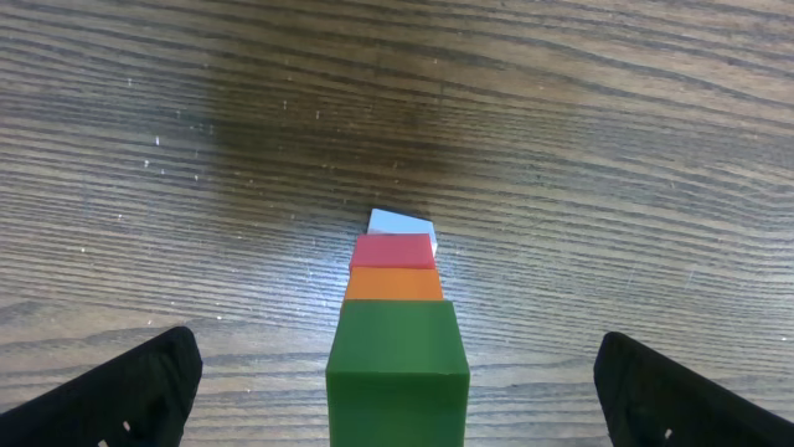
Of the orange cube located at [392, 284] and the red cube located at [395, 251], the one the claw is nearest to is the orange cube.
The green cube located at [397, 360] lies roughly 2 cm from the fingertips.
Right now, the pale cube located at [402, 224] is 7 cm from the gripper tips.
